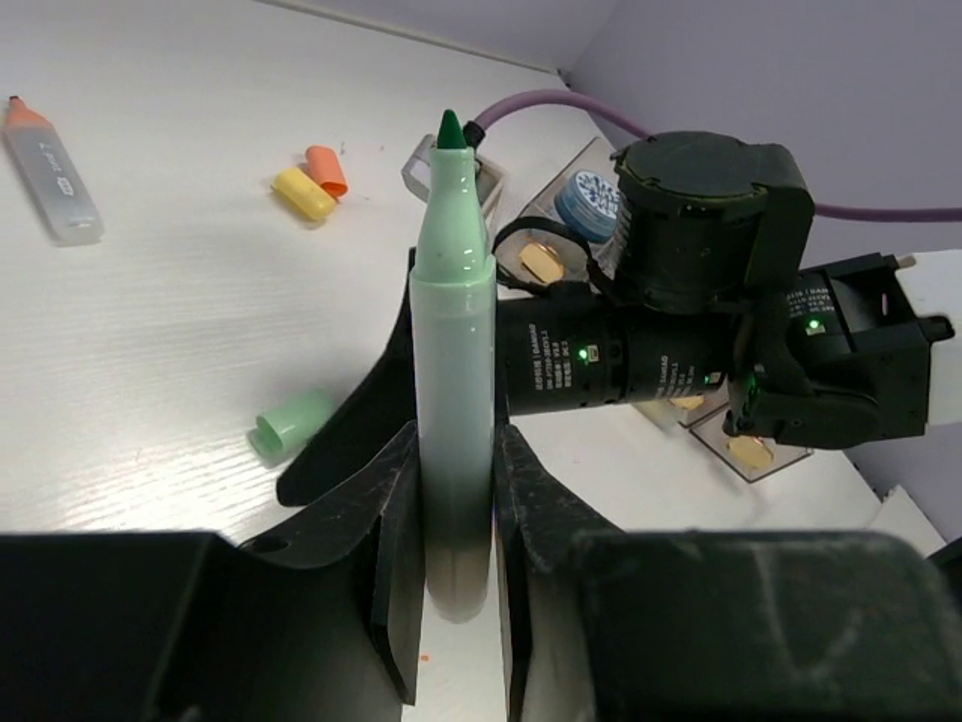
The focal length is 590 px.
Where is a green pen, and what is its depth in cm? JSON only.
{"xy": [453, 274], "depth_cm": 9.3}
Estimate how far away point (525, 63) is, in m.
0.832
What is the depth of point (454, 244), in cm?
9.2
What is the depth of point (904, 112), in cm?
62.3
